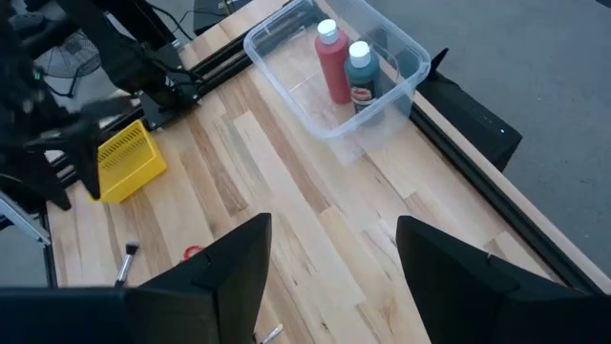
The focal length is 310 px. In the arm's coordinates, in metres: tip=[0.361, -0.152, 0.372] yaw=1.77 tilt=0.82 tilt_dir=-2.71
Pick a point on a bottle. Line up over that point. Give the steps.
Bottle: at (331, 38)
Going straight down, the gripper lands at: (379, 296)
Offset right in the image ~ -0.029 m
Offset up in the image ~ 0.342 m
Image right, in the arm's axes = (cos(yaw), sin(yaw)) = (cos(1.77), sin(1.77)) = (-0.198, 0.980)
Image up, in the arm's axes = (-sin(yaw), cos(yaw)) = (-0.980, -0.198)
Move = offset right * image right + offset up * image up = -0.029 * (-0.198, 0.980) + 0.342 * (-0.980, -0.198) = (-0.329, -0.096) m
Goal = tip + move = (0.361, -0.152) + (-0.329, -0.096) = (0.032, -0.248) m
Distance to move = sqrt((-0.329)**2 + (-0.096)**2) = 0.343 m
Already lined up (within 0.02 m)? 0.343 >= 0.02, so no
